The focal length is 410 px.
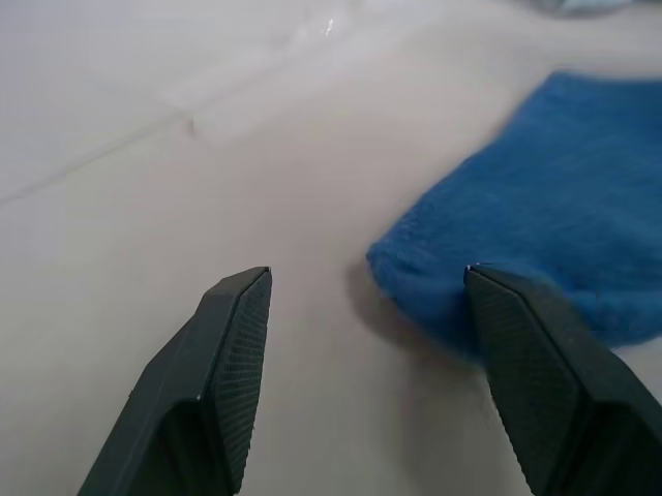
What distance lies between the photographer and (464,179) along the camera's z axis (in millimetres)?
142

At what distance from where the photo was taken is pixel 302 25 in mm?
232

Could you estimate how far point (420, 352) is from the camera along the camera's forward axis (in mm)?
102

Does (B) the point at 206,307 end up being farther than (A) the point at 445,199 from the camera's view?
No

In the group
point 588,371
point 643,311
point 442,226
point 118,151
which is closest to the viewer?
point 588,371

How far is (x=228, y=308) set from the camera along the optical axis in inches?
2.91

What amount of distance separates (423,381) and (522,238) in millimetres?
57

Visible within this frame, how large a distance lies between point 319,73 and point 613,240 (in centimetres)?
14.7

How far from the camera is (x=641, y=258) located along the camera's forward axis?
4.38 inches

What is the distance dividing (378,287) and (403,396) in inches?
1.20

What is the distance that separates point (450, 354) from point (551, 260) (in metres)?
0.045

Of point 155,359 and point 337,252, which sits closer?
point 155,359

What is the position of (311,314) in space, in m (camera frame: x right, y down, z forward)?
(-0.005, 0.017, 0.111)

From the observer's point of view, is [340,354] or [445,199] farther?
[445,199]

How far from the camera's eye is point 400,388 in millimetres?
97

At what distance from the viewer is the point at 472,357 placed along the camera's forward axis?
0.099 metres

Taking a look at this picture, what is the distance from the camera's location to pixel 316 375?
0.100 meters

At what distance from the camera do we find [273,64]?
0.674 feet

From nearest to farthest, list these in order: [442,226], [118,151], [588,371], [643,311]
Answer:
[588,371]
[643,311]
[442,226]
[118,151]

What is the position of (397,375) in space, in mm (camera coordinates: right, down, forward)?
(16, 30, 99)

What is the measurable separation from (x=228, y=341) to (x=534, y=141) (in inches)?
5.76

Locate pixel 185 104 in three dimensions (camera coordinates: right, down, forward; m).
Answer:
(-0.067, -0.068, 0.186)

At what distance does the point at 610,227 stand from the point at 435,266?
55mm
